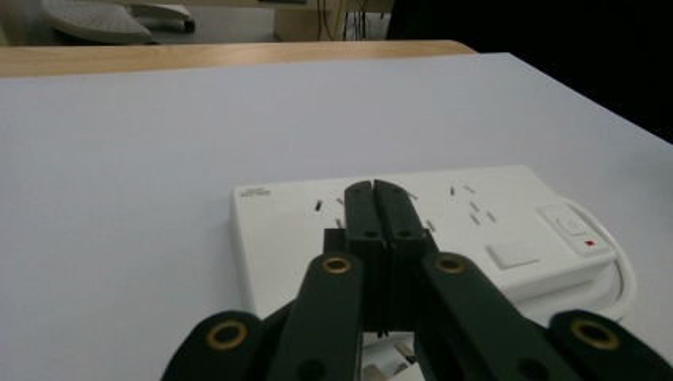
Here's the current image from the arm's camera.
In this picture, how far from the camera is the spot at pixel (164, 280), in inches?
Roughly 6.2 inches
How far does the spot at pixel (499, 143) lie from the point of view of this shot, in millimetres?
Roughly 323 millimetres
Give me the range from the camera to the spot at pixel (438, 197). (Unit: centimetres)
Roughly 20.5 centimetres
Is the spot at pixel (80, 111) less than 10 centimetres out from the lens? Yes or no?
No
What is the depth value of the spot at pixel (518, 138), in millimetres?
Roughly 339 millimetres
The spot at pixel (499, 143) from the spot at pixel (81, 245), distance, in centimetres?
Roughly 32.5 centimetres
